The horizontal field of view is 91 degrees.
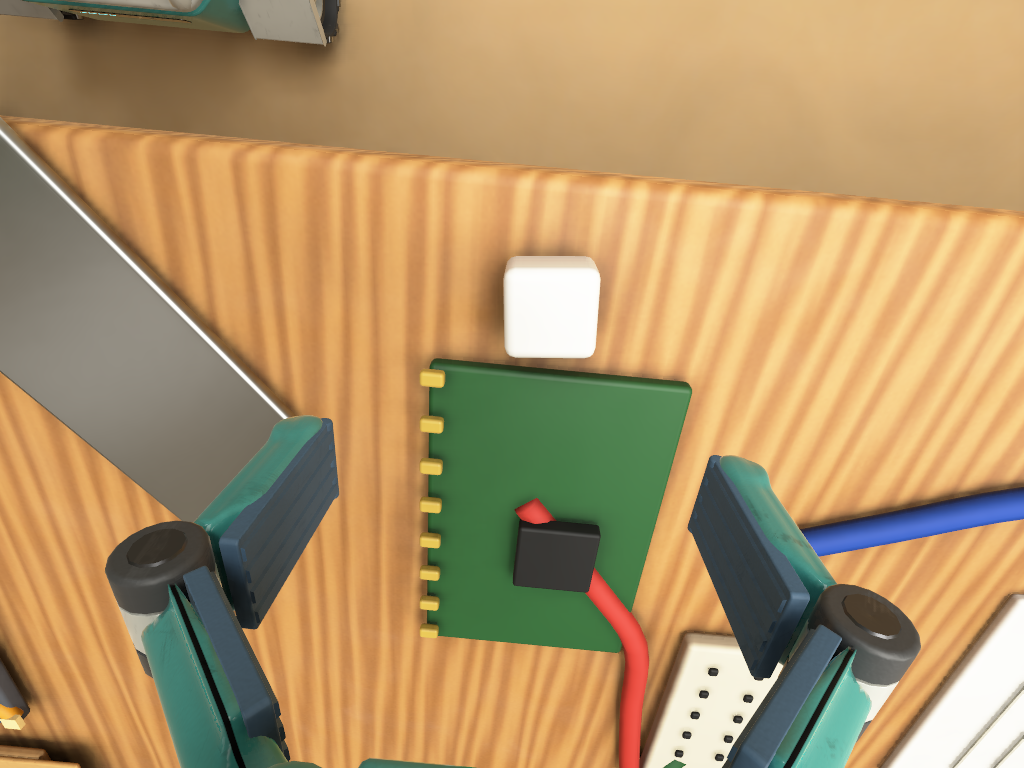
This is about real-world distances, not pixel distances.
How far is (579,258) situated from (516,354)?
0.050m

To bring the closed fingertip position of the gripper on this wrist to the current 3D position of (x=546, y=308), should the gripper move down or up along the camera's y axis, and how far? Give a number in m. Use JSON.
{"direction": "up", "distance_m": 0.055}

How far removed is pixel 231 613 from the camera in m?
0.079

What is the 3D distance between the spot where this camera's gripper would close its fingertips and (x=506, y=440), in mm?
127

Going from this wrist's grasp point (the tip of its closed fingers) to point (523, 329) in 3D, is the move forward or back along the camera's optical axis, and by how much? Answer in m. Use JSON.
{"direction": "forward", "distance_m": 0.077}

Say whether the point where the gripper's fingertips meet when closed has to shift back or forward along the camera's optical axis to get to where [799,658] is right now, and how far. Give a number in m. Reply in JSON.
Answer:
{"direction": "back", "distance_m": 0.056}

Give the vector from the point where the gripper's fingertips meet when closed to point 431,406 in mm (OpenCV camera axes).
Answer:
(-42, -12, 120)

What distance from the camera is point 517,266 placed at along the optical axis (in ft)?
0.674

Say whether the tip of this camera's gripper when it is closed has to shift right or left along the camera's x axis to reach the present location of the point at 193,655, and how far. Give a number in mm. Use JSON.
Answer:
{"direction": "left", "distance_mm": 47}

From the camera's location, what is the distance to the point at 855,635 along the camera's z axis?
0.268 feet

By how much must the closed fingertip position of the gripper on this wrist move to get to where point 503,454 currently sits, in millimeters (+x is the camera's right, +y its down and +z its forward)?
(-6, 14, 131)

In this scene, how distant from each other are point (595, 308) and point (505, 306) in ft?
0.123

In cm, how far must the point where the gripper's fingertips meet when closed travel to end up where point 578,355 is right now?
9.4

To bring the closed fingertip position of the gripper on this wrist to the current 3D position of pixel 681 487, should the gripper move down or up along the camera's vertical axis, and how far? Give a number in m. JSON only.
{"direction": "down", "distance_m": 0.034}

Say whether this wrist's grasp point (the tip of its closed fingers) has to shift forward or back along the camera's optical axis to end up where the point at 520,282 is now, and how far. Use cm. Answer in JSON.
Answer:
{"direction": "forward", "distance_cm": 6.8}

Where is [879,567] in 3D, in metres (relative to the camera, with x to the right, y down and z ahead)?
(0.221, 0.110, 0.302)

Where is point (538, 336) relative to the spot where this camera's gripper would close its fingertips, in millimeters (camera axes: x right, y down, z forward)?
(10, -44, 79)

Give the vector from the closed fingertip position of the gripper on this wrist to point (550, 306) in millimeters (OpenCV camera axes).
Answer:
(15, -56, 72)

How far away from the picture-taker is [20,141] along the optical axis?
0.693 feet

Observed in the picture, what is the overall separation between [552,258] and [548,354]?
42 mm
